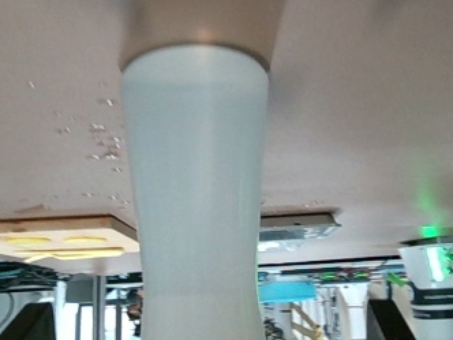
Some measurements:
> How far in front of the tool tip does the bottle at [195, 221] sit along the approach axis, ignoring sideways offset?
47 mm
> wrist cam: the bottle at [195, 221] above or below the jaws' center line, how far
up: 12 mm
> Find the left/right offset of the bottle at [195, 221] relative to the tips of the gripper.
left: 9 mm
